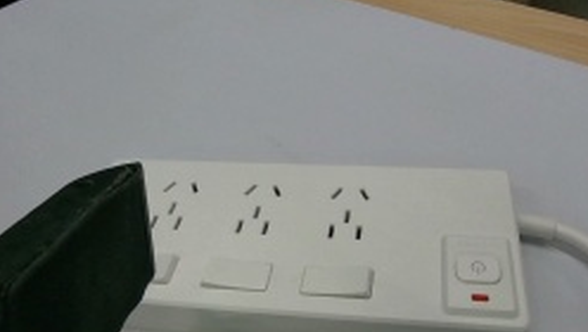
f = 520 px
Prompt: What depth does the camera see point column 105, row 202 at, in cm?
Response: Roughly 8.1 cm.

Prompt: Depth of point column 304, row 112 from the viewer, in cm?
Response: Roughly 34.0 cm.

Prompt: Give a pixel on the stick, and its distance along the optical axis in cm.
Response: I can't find the stick in this picture.

